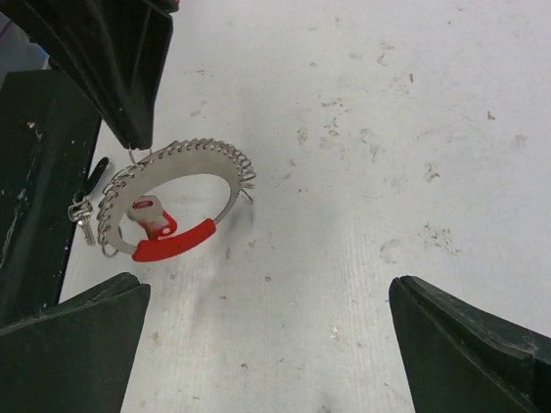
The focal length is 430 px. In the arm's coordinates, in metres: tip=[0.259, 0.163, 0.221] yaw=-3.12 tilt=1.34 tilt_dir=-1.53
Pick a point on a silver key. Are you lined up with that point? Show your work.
Silver key: at (80, 210)
Spot straight below the gripper: (296, 378)
Offset right in the picture ≈ -0.212 m
Offset up in the picture ≈ 0.162 m
Picture right, in the arm's axes = (cos(yaw), sin(yaw)) = (cos(-3.12), sin(-3.12)) = (-1.000, -0.022)
Picture up, in the arm's axes = (-sin(yaw), cos(yaw)) = (0.022, -1.000)
Move = offset right · picture right + offset up · picture up = -0.212 · (-1.000, -0.022) + 0.162 · (0.022, -1.000) = (0.216, -0.157) m
Target = tip + move = (0.259, 0.163) + (0.216, -0.157) = (0.475, 0.006) m
Distance to move = √(0.216² + (-0.157)²) = 0.267 m
Lined up (within 0.02 m)? 0.267 ≥ 0.02, so no
